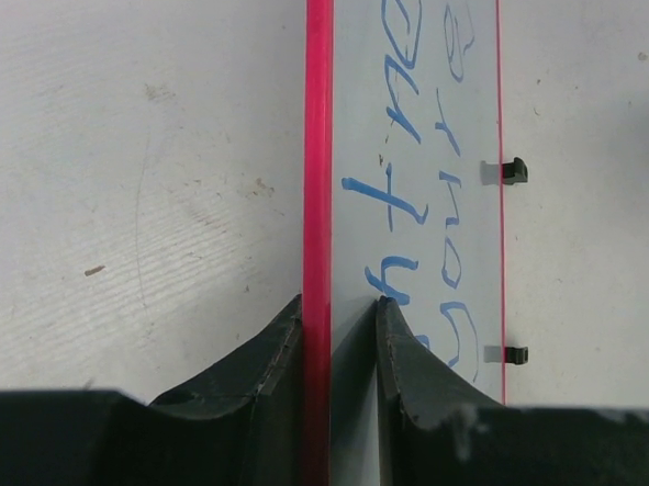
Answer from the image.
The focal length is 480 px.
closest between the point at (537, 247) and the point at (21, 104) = the point at (21, 104)
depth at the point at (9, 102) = 32.4 centimeters
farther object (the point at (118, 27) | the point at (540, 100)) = the point at (540, 100)
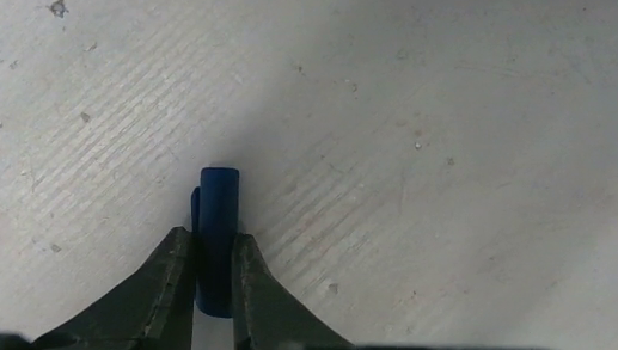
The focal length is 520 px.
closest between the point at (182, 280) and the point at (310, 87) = the point at (182, 280)
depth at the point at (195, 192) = 14.7 centimeters
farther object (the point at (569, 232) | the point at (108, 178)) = the point at (569, 232)
